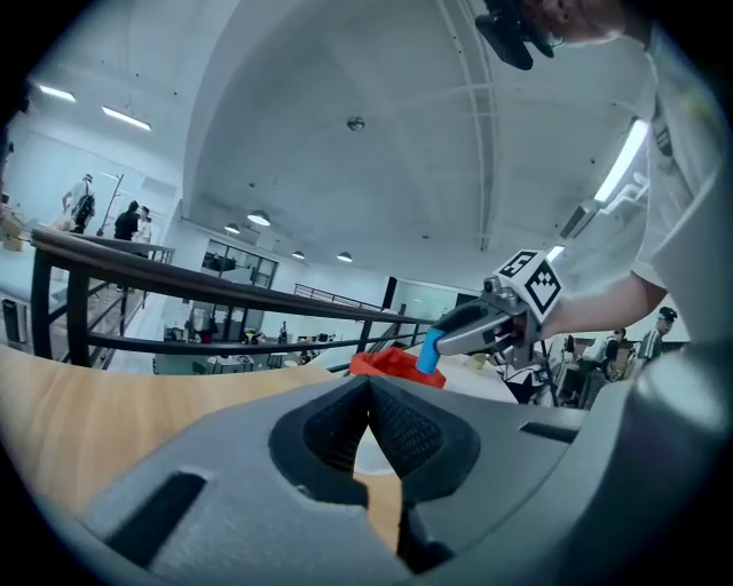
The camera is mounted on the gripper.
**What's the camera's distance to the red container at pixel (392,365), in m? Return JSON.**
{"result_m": 0.397}

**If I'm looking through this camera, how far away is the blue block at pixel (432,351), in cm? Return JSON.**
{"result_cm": 21.7}

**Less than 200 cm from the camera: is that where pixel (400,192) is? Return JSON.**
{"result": false}

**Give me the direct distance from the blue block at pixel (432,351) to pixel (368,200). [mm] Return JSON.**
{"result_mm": 4155}

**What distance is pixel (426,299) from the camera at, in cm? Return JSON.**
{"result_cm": 568.9}

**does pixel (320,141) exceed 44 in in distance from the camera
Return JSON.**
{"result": true}

